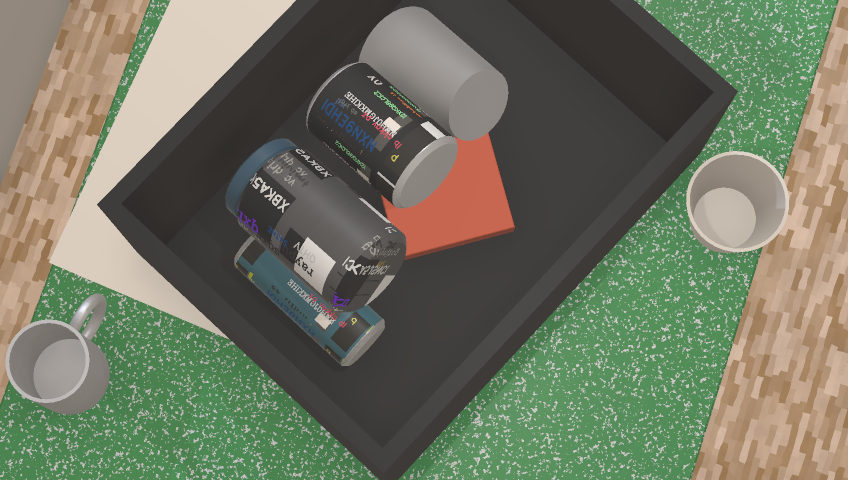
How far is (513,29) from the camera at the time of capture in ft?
5.838

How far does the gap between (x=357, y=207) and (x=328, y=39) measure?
153mm

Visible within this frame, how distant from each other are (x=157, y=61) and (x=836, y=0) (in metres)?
0.607

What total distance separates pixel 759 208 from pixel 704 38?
16.3 centimetres

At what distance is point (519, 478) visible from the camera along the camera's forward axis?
5.620 ft

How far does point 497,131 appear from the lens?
1.763 m

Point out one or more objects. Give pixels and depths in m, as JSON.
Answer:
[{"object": "can", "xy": [381, 134], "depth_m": 1.609}, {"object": "mug", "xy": [61, 361], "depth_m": 1.728}]

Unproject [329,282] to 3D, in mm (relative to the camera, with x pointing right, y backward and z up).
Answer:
(-76, -1606, -34)

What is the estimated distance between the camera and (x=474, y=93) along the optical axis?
1643 mm

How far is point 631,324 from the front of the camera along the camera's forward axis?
1736mm

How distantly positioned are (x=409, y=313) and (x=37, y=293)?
3.373ft

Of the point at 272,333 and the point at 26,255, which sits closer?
the point at 272,333

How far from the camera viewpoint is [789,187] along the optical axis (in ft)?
8.719

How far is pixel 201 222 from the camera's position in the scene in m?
1.749

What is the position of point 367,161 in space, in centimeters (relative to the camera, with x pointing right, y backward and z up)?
(-4.6, -161.7, 6.3)

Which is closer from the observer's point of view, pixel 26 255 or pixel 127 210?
pixel 127 210

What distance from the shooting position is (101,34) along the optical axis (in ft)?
8.849

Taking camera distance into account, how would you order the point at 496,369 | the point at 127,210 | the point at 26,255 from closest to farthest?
the point at 127,210 < the point at 496,369 < the point at 26,255
